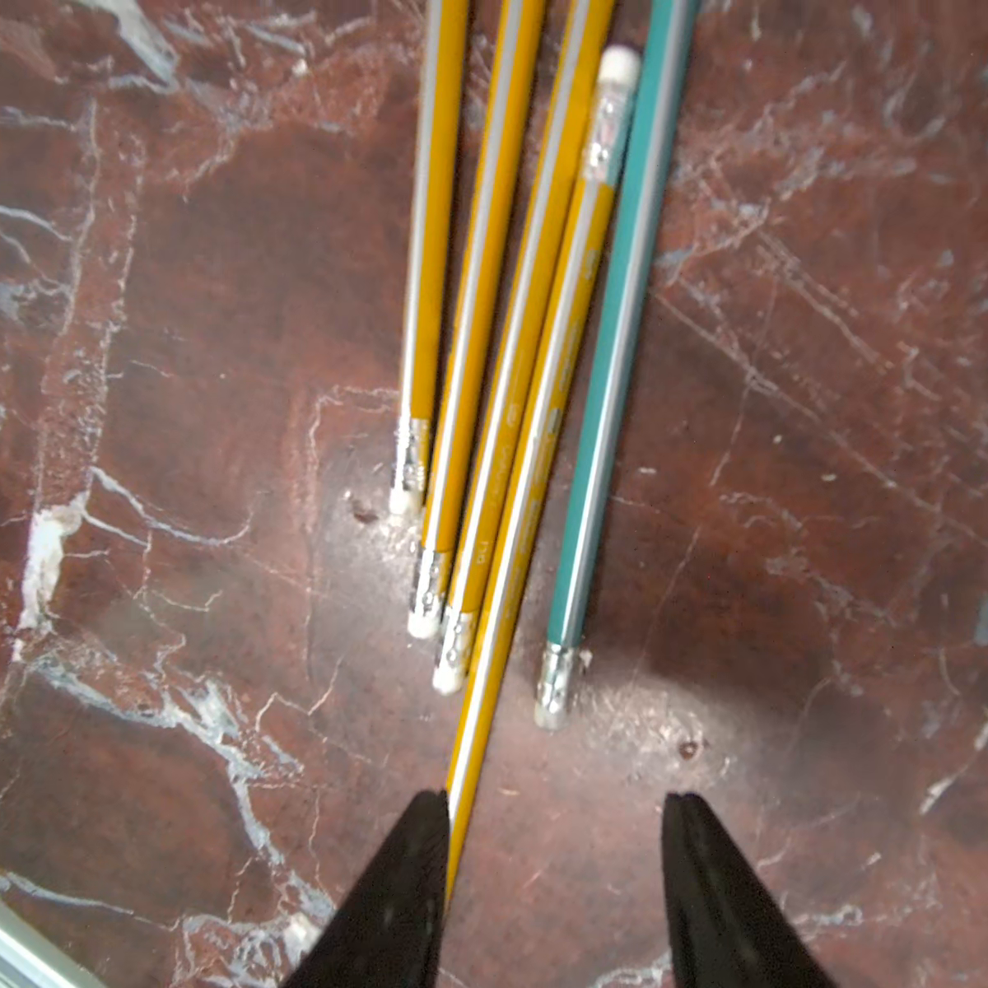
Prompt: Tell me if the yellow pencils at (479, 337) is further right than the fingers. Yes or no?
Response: No

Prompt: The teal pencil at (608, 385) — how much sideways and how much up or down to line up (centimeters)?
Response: Right: 0.9 centimetres; up: 5.8 centimetres

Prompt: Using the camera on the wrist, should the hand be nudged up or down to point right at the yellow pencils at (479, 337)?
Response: Up

